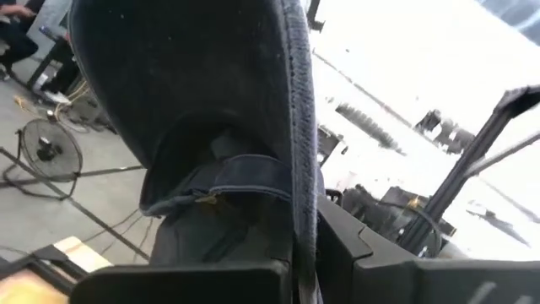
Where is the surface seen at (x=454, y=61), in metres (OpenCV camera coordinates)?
(1.945, -0.999, 2.886)

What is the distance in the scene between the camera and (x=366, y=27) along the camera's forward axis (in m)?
3.383

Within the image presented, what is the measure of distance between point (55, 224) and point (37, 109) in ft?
7.569

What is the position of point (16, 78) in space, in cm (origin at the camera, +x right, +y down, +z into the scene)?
(-364.8, -109.5, 386.1)

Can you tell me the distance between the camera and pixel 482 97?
9.745ft

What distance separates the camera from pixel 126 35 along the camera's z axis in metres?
0.135

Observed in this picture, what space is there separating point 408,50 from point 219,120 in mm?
3744

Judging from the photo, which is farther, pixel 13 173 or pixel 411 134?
pixel 411 134

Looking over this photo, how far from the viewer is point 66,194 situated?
2460 millimetres

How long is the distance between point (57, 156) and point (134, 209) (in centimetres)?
97.8

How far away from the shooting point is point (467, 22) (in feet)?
7.872

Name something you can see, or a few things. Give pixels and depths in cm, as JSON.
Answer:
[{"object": "hat", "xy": [297, 228], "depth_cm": 7.5}]

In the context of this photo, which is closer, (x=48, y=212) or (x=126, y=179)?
(x=48, y=212)

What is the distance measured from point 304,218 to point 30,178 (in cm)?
311.4

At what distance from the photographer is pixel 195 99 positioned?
0.158 meters

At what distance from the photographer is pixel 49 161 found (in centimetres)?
228.9

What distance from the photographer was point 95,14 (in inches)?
4.92

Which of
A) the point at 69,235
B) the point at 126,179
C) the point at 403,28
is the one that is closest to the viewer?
the point at 69,235
